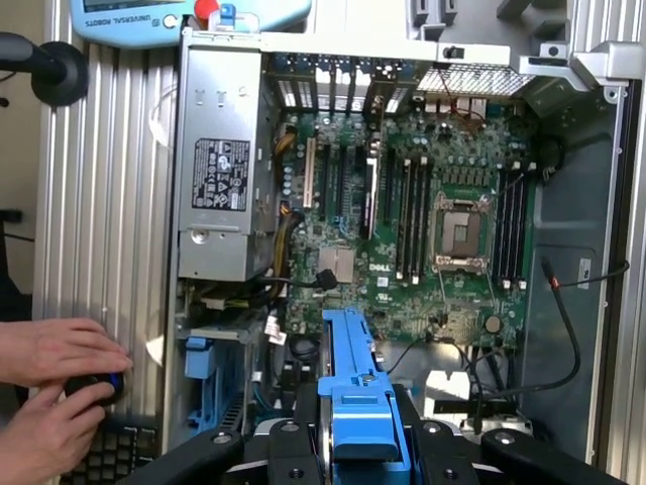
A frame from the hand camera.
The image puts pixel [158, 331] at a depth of 54.6 centimetres.
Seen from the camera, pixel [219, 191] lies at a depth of 36.4 centimetres.
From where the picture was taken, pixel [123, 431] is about 51.9 centimetres away.
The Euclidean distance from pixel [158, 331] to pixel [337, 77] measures 40.3 centimetres.
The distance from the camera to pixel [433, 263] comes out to 50.9 centimetres.
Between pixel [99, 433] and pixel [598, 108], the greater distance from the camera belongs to pixel [99, 433].
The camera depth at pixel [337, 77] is 40.2 centimetres.
